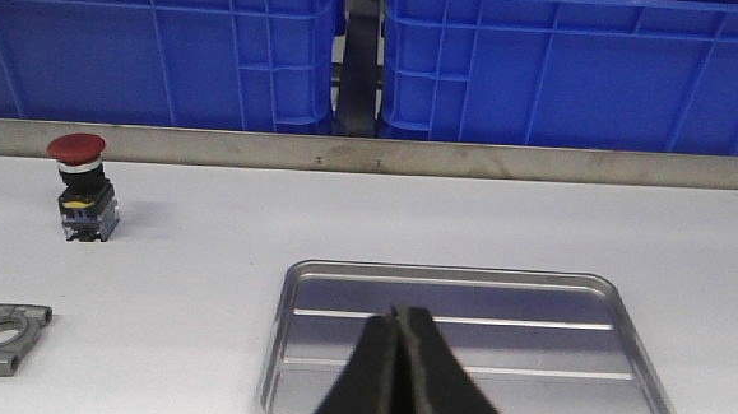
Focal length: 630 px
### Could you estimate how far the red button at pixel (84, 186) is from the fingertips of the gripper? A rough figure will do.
16 inches

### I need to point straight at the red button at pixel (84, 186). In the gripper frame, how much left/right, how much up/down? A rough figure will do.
left 9 inches, down 4 inches

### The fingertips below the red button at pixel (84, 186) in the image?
yes

